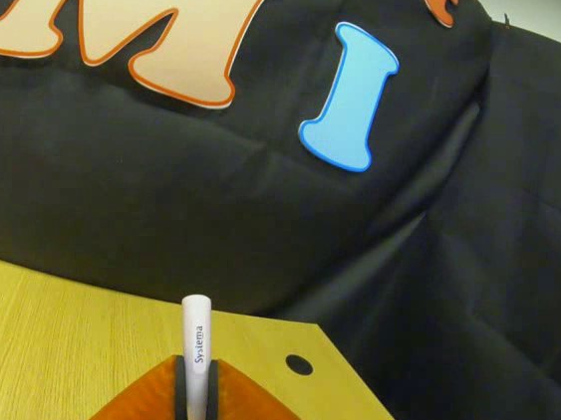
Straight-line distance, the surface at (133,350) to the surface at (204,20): 0.50 m.
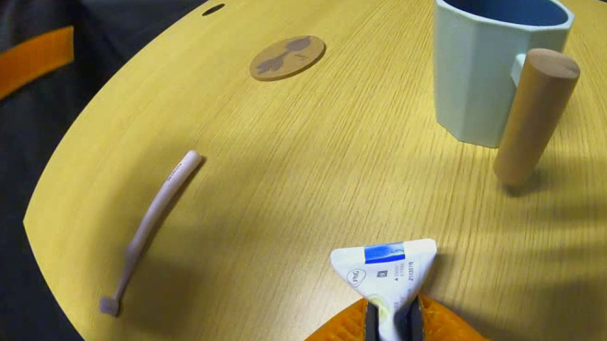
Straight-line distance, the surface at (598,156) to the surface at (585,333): 0.14 m.
